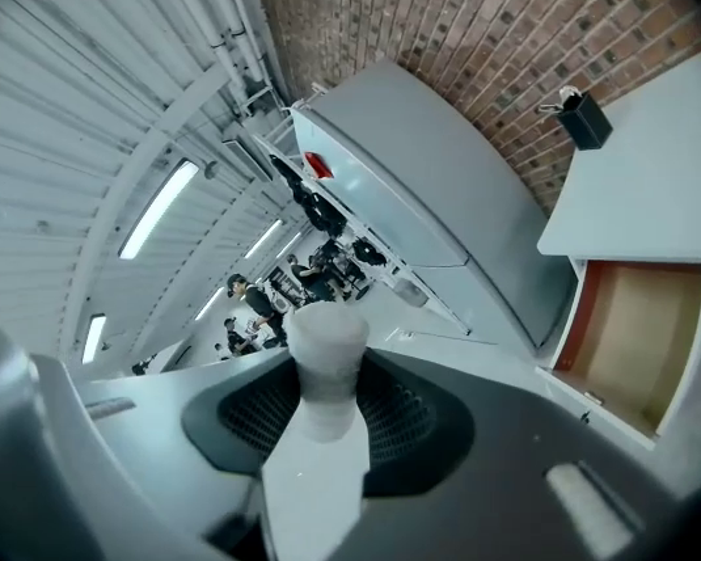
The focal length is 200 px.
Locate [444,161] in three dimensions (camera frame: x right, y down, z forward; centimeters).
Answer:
(36.3, -42.9, 62.7)

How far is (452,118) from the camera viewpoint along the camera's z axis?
2.043 feet

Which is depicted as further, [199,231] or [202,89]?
[199,231]

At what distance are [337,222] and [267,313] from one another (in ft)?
3.885

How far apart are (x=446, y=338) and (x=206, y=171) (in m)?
2.549

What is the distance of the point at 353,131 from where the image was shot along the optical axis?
1.897 feet

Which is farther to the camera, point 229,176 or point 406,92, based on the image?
point 229,176

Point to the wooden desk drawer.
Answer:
(630, 342)

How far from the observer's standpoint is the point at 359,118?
576mm

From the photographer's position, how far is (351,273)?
5147 mm

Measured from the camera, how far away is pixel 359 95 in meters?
0.568

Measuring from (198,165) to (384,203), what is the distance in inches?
70.23

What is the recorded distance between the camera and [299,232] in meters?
4.938

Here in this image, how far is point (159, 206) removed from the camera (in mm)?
1222

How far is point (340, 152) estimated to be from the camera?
61.5 centimetres

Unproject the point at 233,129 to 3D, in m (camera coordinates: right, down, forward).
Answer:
(-1.194, -1.544, 1.473)

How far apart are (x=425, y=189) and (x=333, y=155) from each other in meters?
0.368

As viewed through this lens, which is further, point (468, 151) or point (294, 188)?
point (294, 188)
